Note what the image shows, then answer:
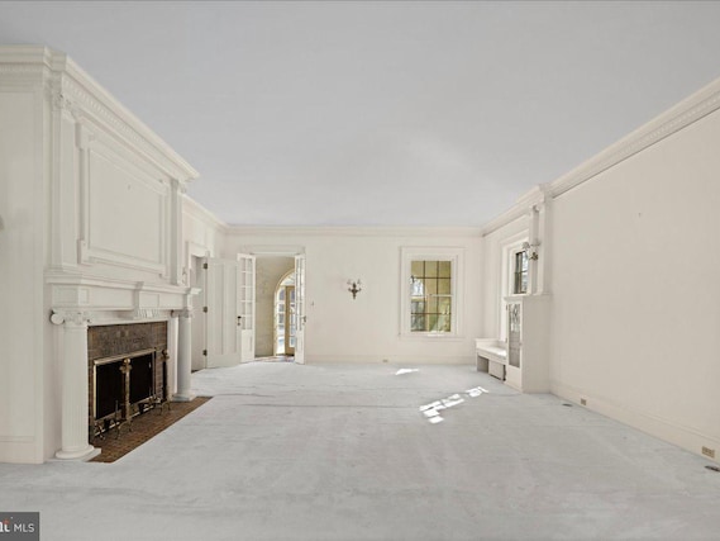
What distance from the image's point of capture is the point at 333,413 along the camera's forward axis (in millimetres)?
4388

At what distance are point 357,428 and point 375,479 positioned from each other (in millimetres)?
1115

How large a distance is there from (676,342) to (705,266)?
68cm

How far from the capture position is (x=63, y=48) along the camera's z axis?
266cm

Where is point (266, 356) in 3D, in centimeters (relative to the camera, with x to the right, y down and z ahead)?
(-224, 206, 974)

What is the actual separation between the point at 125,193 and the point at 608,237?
4864 mm

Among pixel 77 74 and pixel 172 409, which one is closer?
pixel 77 74

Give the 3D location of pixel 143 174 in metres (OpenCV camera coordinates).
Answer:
(-2.18, -0.97, 4.10)

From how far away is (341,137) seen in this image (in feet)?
12.4

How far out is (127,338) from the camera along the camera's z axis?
3865 millimetres

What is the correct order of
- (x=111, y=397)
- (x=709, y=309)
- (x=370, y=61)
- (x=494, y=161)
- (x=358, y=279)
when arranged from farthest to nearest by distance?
1. (x=358, y=279)
2. (x=494, y=161)
3. (x=111, y=397)
4. (x=709, y=309)
5. (x=370, y=61)

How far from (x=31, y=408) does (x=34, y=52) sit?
242cm

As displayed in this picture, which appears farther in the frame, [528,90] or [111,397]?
[111,397]

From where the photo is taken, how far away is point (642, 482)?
2.75 meters

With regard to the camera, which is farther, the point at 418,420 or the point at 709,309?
the point at 418,420

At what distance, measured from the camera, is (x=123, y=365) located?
3.69 m

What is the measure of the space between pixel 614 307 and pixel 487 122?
7.76ft

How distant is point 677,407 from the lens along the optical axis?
3418 millimetres

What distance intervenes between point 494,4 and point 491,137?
1.72 metres

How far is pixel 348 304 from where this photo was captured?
8.30 meters

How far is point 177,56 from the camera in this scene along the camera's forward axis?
102 inches

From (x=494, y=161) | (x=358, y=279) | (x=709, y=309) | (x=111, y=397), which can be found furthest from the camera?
(x=358, y=279)

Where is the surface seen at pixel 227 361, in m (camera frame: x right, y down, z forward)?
(-2.42, 1.66, 7.43)
